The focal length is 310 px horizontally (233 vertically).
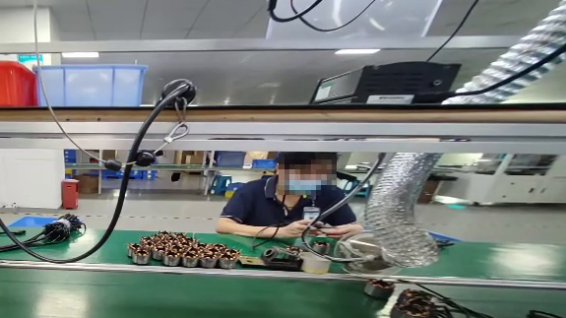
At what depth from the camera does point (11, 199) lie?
312.1cm

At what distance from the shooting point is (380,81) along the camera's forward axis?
674 millimetres

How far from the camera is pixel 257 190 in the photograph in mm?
1530

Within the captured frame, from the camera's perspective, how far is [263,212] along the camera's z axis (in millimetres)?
1522

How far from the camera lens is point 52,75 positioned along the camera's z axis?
34.1cm

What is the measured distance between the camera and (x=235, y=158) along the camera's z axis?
6.638 metres

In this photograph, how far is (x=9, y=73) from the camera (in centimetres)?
30.6

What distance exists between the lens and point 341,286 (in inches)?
40.66

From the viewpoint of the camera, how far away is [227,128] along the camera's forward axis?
41.4 cm
